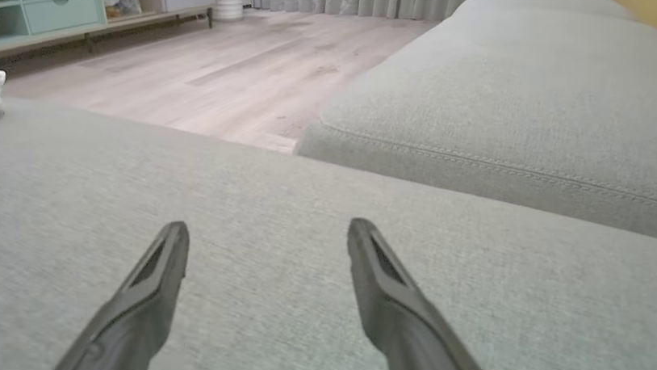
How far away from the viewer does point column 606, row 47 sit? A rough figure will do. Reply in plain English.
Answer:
It's roughly 76 cm from the lens.
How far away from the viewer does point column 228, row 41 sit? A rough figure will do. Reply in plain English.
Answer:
It's roughly 249 cm from the lens.
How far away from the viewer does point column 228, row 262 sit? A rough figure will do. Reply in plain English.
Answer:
It's roughly 18 cm from the lens.
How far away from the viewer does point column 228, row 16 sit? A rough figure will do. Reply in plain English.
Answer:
It's roughly 315 cm from the lens.
